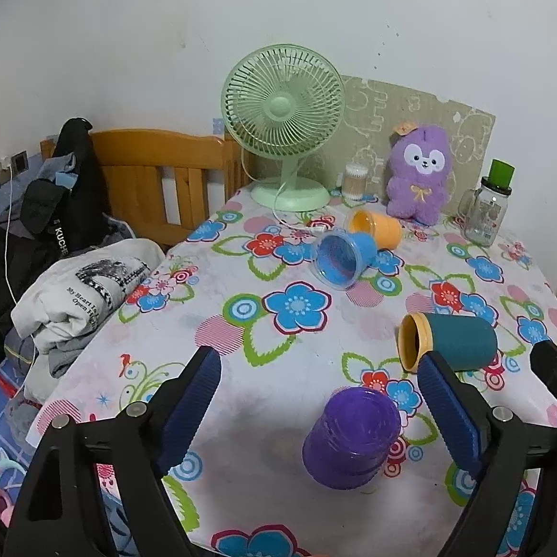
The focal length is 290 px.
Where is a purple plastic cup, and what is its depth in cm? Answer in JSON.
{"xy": [347, 445], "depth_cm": 15.8}
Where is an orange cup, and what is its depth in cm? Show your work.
Location: (384, 227)
Endpoints: (349, 218), (400, 239)
Size in the image = √((400 - 349)² + (239 - 218)²) = 55 px
True size ≈ 9.4 cm
Distance from the camera = focal length · true size / size in the image = 290 · 9.4 / 55 = 49.6 cm
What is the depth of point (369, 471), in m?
0.175
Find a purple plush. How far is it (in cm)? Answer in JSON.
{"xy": [421, 156], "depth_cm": 56.6}
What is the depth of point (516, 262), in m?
0.542
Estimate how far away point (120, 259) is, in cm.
55.1
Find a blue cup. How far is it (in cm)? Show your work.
Location: (336, 257)
Endpoints: (321, 280), (360, 232)
Size in the image = √((360 - 321)² + (280 - 232)²) = 62 px
True size ≈ 8.8 cm
Distance from the camera = focal length · true size / size in the image = 290 · 8.8 / 62 = 41.2 cm
